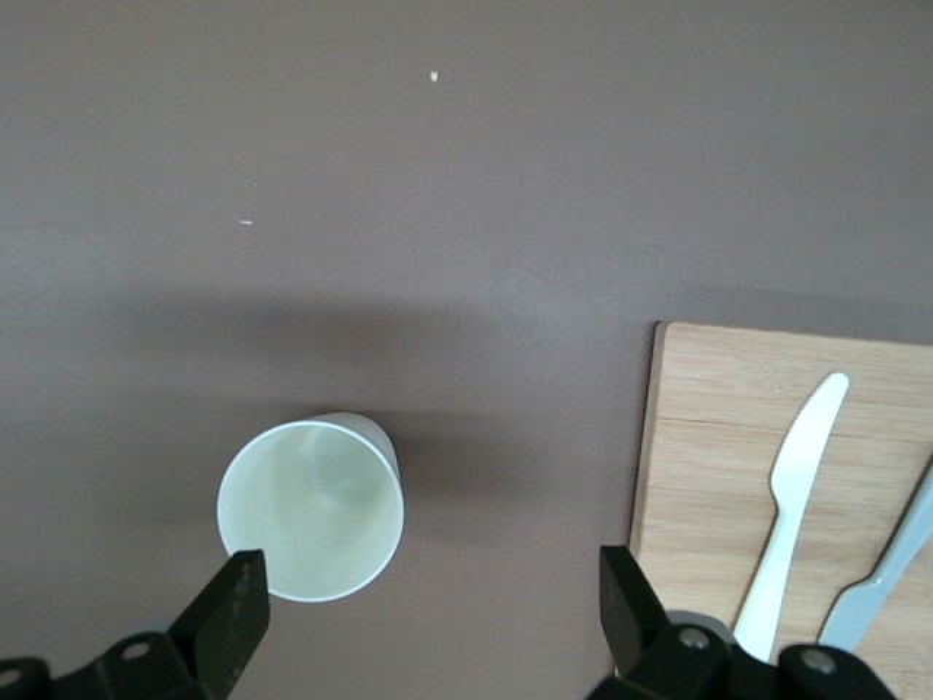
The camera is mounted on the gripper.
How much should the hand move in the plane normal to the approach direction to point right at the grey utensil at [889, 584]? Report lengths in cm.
The alignment correction needed for the grey utensil at [889, 584] in the gripper's own frame is 24.4 cm to the right and 8.4 cm down.
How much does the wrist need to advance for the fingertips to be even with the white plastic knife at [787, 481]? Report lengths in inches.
5.3 in in the pointing direction.
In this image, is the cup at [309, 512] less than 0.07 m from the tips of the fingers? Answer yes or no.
no
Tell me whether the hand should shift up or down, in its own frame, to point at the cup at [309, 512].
To aim directly at the cup at [309, 512], the end effector must shift, in its own frame, down.
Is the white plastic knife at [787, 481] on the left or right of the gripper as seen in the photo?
Easy: right.
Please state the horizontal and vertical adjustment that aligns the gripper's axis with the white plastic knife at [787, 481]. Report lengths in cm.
You'd move 18.4 cm to the right and 2.6 cm down.
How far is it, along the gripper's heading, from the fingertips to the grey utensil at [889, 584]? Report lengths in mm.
About 133 mm.
